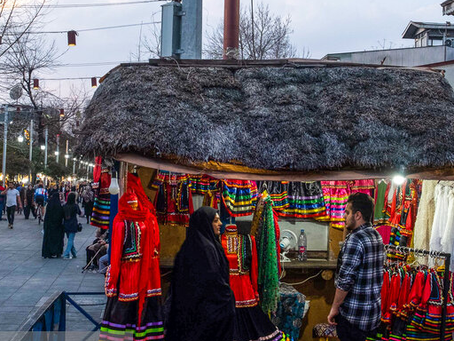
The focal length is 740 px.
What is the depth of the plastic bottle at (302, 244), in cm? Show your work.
Opposite edges: (302, 228), (302, 261)
Real size: about 38.4 cm
Size in the image = 261 - 228 = 33 px
Depth = focal length * real size / size in the image = 740 * 38.4 / 33 = 861.1 cm
